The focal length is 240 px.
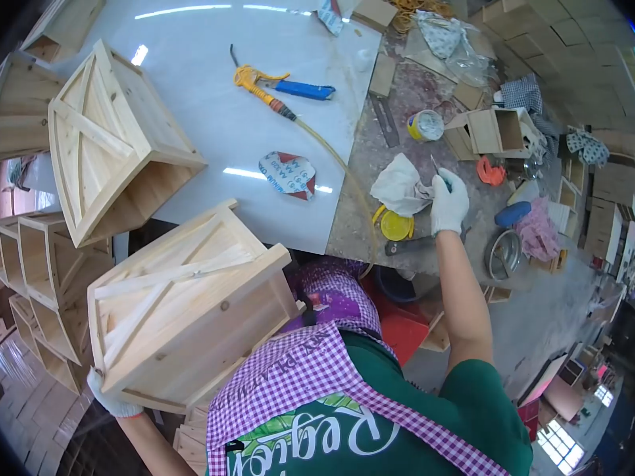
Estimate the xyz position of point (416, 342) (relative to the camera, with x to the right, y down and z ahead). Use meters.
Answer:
(0.450, 0.480, 0.977)

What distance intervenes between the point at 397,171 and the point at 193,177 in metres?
0.477

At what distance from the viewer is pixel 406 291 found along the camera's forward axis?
1057mm

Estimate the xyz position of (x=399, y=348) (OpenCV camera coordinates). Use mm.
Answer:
(349, 473, 926)

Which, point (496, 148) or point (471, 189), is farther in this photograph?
point (471, 189)

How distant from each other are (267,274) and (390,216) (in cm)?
36.0

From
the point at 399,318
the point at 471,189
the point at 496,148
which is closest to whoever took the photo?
the point at 496,148

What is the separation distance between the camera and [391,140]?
548 mm

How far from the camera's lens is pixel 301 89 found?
0.464 metres

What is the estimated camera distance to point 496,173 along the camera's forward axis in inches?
22.31

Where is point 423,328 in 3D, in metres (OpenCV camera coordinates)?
(0.490, 0.421, 1.002)

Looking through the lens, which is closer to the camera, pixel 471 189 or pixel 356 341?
pixel 356 341

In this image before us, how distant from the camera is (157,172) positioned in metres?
0.443

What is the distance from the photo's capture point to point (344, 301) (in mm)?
511

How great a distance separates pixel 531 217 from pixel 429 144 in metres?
0.480

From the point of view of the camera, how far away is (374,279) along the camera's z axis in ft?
3.336

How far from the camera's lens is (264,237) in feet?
1.758

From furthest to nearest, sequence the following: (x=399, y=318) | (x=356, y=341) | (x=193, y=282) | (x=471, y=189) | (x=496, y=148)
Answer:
(x=399, y=318)
(x=471, y=189)
(x=496, y=148)
(x=356, y=341)
(x=193, y=282)

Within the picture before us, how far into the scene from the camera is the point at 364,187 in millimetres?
563

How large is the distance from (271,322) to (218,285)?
16.0cm

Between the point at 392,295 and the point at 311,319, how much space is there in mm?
693

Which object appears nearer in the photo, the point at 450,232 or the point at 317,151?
the point at 450,232

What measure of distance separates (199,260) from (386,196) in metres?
0.431
